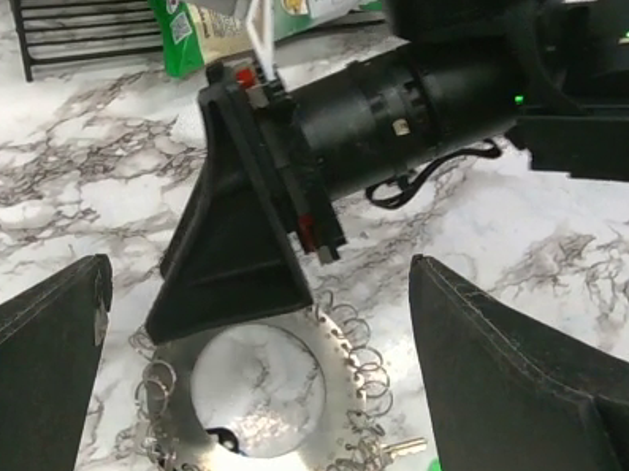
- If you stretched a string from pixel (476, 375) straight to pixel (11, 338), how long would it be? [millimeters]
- Roughly 74 millimeters.
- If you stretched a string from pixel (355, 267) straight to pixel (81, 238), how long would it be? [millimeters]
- Roughly 195 millimeters.
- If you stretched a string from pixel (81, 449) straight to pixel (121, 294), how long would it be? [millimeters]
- Roughly 98 millimeters.
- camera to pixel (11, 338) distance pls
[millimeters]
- It's roughly 96 millimeters from the lens.
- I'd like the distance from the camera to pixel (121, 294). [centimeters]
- Around 40.6 centimeters.
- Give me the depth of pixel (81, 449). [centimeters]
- It's about 35.6 centimeters away.
